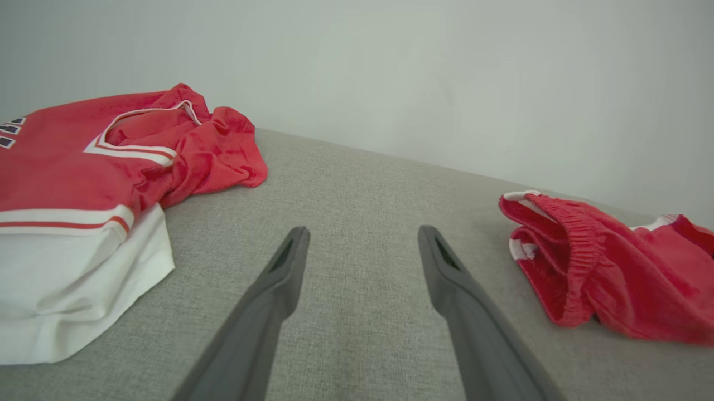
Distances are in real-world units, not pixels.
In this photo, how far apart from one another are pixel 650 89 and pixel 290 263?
0.784m

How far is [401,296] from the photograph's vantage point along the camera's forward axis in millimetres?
191

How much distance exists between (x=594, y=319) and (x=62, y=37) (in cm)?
91.5

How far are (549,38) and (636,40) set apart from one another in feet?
0.554

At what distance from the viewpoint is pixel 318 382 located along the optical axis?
14.3 cm

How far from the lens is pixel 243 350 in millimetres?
60

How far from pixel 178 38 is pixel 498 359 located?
0.665 metres

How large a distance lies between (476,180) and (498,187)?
0.031 meters

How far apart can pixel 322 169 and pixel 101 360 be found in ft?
0.783

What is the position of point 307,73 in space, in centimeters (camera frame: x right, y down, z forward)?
(-9.3, -26.4, 51.6)

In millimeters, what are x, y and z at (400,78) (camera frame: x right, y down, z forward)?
(82, -254, 517)

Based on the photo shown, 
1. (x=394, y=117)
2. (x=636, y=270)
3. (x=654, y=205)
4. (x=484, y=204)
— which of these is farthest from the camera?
(x=654, y=205)

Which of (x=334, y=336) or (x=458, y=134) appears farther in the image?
(x=458, y=134)

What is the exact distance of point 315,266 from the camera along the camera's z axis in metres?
0.198

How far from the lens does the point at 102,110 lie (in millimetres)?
287

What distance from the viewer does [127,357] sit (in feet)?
0.442

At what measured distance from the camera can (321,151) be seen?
367mm

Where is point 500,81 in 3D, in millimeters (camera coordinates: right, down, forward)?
(275, -250, 515)

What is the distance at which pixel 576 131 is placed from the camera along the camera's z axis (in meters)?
0.563

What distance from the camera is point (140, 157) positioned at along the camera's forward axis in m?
0.199

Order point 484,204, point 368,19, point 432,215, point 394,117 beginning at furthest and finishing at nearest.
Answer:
point 394,117
point 368,19
point 484,204
point 432,215

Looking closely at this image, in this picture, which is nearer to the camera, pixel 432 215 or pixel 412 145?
pixel 432 215
